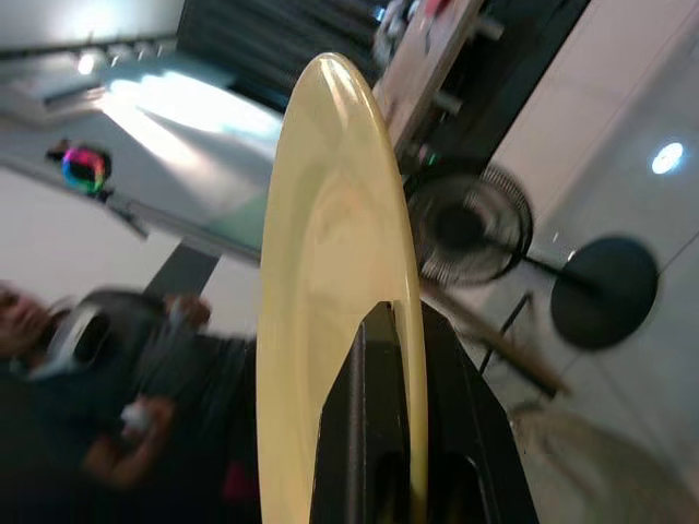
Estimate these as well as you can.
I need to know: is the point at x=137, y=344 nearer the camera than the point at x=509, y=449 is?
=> no
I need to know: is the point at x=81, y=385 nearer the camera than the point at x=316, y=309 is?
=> no
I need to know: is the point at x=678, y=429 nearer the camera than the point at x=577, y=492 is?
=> no
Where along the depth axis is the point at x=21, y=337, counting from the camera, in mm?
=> The picture puts the point at x=21, y=337 at a depth of 1015 millimeters.
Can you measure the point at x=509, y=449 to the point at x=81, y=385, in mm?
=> The actual distance between the point at x=509, y=449 and the point at x=81, y=385 is close to 1185 millimeters.
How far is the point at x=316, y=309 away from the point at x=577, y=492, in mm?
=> Measured in 3D, the distance from the point at x=316, y=309 to the point at x=577, y=492 is 633 millimeters.
